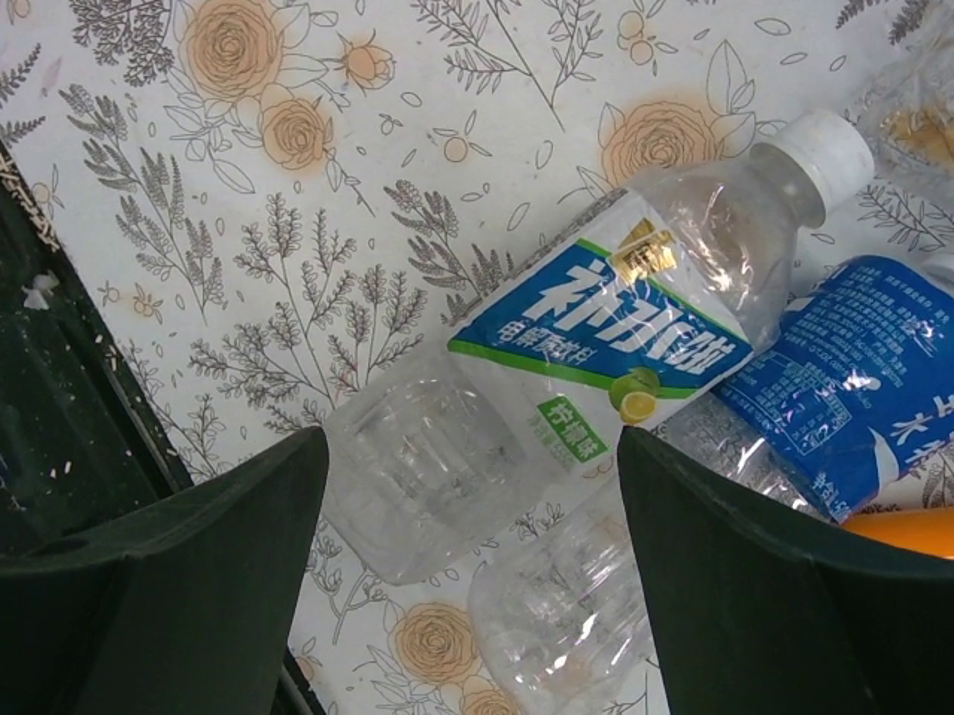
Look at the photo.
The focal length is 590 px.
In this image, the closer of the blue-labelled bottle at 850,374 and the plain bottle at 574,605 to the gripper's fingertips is the blue-labelled bottle.
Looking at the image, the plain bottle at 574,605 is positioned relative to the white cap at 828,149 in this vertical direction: down.
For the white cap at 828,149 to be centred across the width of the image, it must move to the left.
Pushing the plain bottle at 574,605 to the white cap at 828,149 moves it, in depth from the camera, closer
